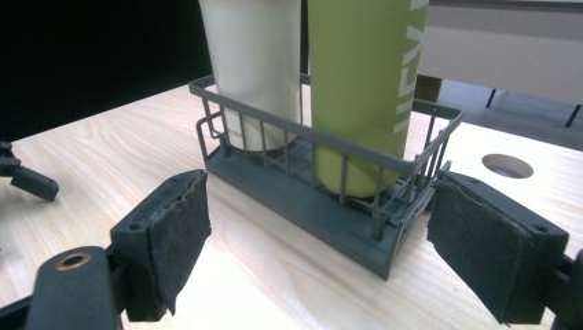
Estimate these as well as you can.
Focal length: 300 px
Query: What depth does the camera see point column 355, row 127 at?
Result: around 18.7 centimetres
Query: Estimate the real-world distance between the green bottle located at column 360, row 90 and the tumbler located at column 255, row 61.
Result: around 10.2 centimetres
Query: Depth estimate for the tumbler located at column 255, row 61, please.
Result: around 23.7 centimetres
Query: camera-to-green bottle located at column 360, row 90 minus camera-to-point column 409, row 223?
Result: around -5.7 centimetres
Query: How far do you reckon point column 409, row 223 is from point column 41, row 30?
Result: around 73.7 centimetres
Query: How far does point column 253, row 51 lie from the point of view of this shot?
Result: around 23.3 centimetres
